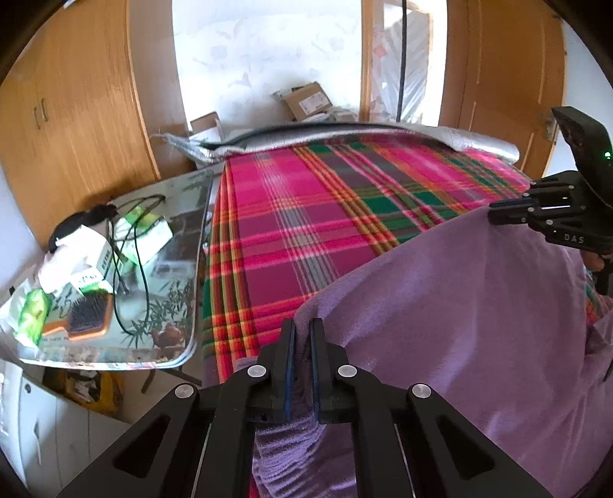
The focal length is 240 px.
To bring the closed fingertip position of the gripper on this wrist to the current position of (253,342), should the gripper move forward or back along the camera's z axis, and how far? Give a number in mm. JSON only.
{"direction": "forward", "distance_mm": 21}

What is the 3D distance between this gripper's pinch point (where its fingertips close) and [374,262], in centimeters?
6.7

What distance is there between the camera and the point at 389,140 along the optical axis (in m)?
0.425

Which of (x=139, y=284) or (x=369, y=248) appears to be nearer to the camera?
(x=369, y=248)

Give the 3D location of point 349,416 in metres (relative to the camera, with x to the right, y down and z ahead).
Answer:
(0.015, 0.051, 0.067)

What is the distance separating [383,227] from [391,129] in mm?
306

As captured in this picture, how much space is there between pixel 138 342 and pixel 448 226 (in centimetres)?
41.8

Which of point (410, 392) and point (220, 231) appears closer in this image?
point (410, 392)

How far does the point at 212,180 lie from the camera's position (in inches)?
23.55

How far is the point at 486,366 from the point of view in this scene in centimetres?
12.1

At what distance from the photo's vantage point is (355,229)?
0.230 metres

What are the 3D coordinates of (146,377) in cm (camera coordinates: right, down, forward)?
(-64.2, 46.0, 71.6)

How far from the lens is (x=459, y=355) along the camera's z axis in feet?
0.425

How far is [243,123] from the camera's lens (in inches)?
41.92

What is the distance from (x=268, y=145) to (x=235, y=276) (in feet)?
1.003

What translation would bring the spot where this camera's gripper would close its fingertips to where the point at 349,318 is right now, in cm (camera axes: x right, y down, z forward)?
(2.7, -0.2, 1.0)

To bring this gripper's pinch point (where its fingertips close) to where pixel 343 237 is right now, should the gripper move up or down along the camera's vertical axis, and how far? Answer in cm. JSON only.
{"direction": "up", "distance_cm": 6.0}

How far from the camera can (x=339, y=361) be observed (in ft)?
0.293

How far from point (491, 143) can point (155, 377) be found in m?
1.400

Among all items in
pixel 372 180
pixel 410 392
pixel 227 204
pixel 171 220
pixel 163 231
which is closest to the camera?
pixel 410 392

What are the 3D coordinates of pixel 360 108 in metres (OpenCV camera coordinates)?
(0.315, -0.888, 1.122)

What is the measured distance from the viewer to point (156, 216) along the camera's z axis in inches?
15.98

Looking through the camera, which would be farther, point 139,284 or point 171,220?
point 171,220

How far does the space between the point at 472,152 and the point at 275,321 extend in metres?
0.627

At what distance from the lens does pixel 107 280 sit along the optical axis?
31.3 centimetres

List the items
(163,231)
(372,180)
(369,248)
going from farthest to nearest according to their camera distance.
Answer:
(163,231) → (372,180) → (369,248)

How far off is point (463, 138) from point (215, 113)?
1110mm
